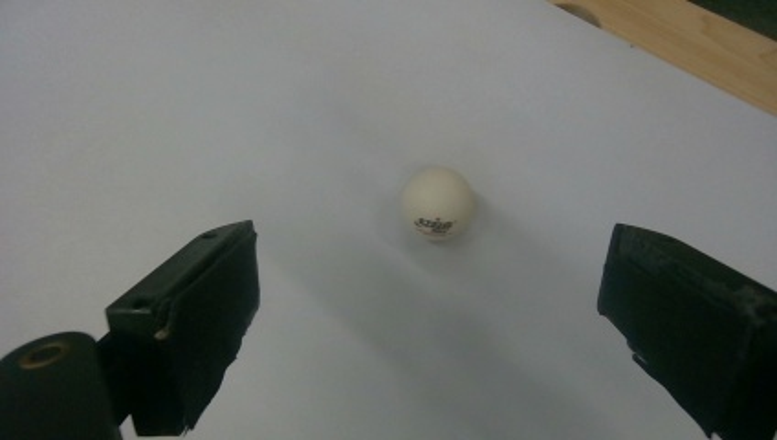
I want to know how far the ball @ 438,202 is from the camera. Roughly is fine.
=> 20 cm.
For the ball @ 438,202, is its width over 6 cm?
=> no
